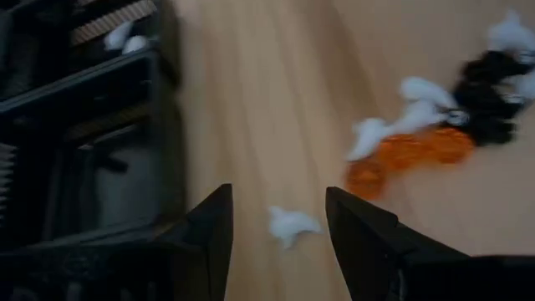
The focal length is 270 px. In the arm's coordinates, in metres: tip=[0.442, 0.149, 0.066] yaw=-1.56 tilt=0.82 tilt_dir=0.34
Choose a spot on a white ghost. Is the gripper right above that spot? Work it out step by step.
White ghost: pixel (290, 222)
Spot straight below the gripper: (319, 223)
Offset right in the image ≈ -0.017 m
Offset up in the image ≈ 0.001 m
Image right, in the arm's axes = (cos(yaw), sin(yaw)) = (cos(-1.56), sin(-1.56)) = (0.011, -1.000)
Image up, in the arm's axes = (-sin(yaw), cos(yaw)) = (1.000, 0.011)
Move = offset right * image right + offset up * image up = -0.017 * (0.011, -1.000) + 0.001 * (1.000, 0.011) = (0.001, 0.017) m
Goal = tip + move = (0.442, 0.149) + (0.001, 0.017) = (0.443, 0.166) m
Length of the move = sqrt(0.001^2 + 0.017^2) = 0.017 m
Lined up (within 0.02 m)? 0.017 < 0.02, so yes
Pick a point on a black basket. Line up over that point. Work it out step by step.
Black basket: pixel (92, 134)
Spot straight below the gripper: (319, 223)
Offset right in the image ≈ -0.191 m
Offset up in the image ≈ 0.084 m
Image right, in the arm's axes = (cos(yaw), sin(yaw)) = (cos(-1.56), sin(-1.56)) = (0.011, -1.000)
Image up, in the arm's axes = (-sin(yaw), cos(yaw)) = (1.000, 0.011)
Move = offset right * image right + offset up * image up = -0.191 * (0.011, -1.000) + 0.084 * (1.000, 0.011) = (0.082, 0.192) m
Goal = tip + move = (0.442, 0.149) + (0.082, 0.192) = (0.524, 0.341) m
Length of the move = sqrt(0.082^2 + 0.192^2) = 0.209 m
Lined up before the move (within 0.02 m)? 0.209 >= 0.02, so no
